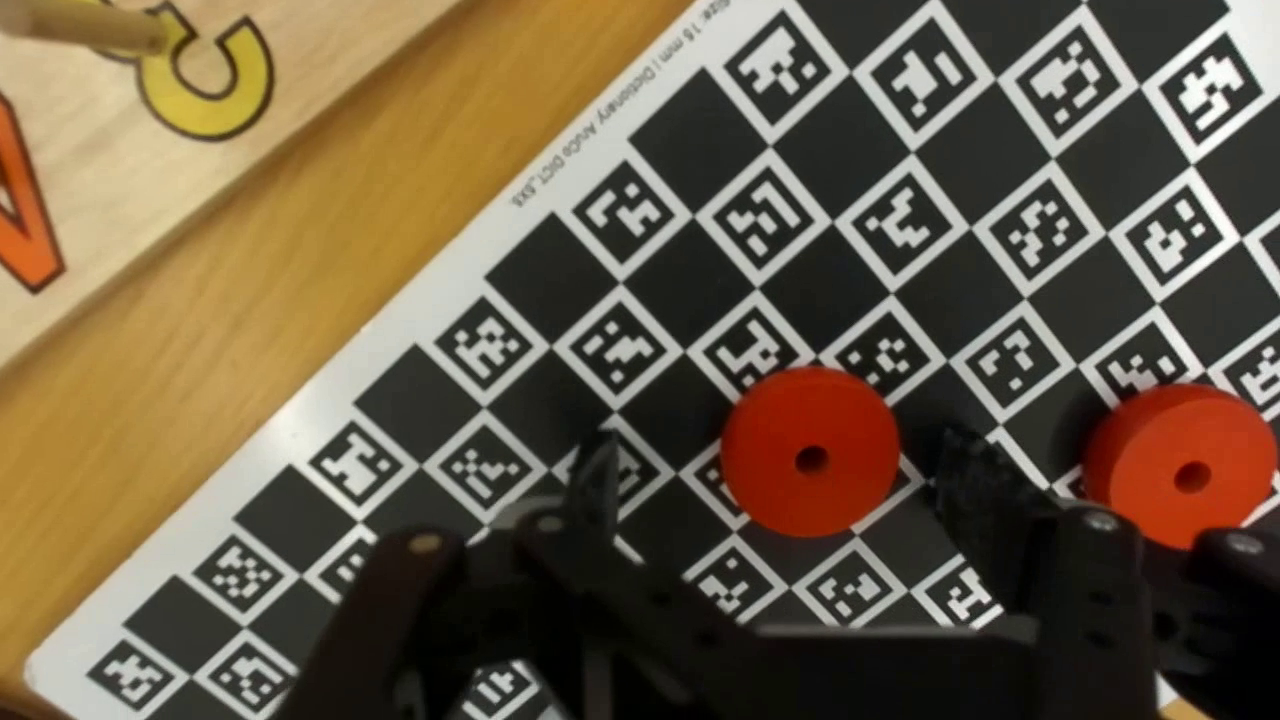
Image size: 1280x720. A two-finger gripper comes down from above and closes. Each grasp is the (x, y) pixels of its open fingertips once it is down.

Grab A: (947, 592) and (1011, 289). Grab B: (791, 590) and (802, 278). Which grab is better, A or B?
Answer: B

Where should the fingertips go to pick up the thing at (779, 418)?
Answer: [[685, 509], [928, 374]]

